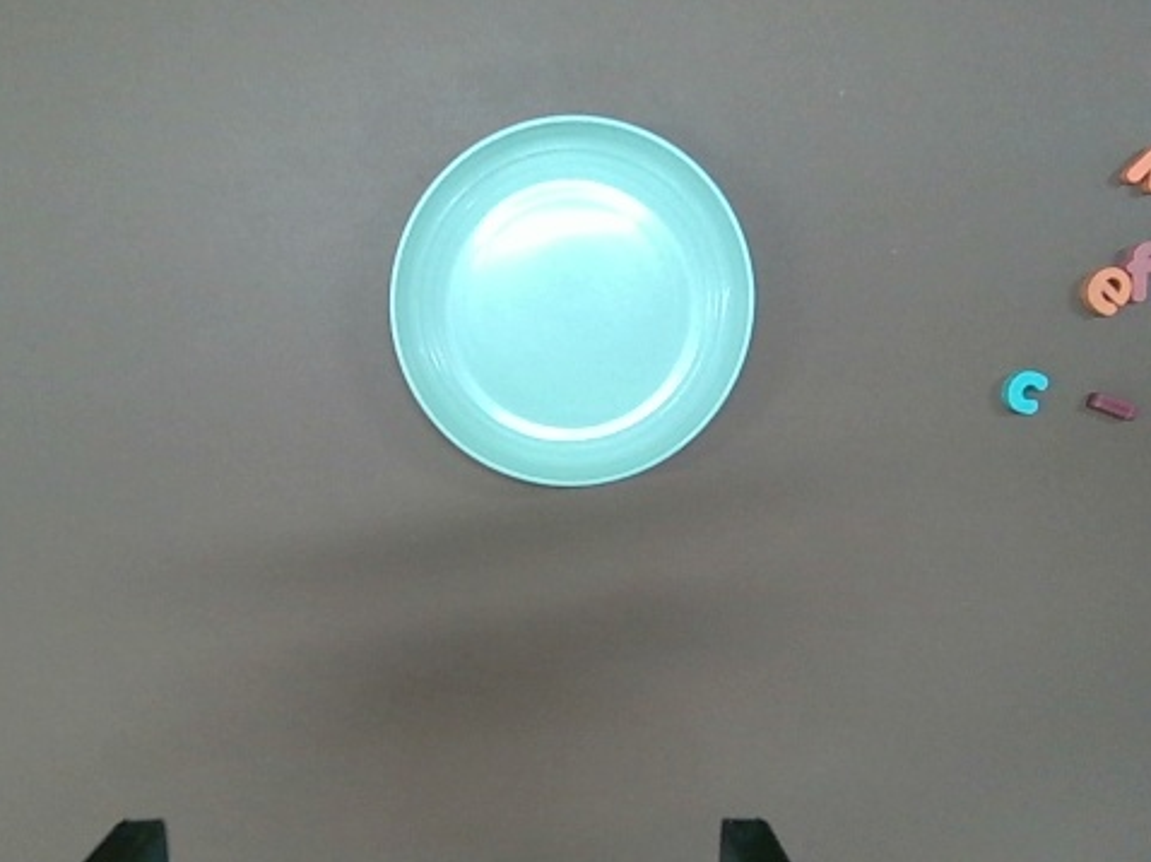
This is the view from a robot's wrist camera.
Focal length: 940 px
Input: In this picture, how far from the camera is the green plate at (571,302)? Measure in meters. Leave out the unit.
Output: 0.521
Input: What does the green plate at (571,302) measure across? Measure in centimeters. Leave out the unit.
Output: 19.7
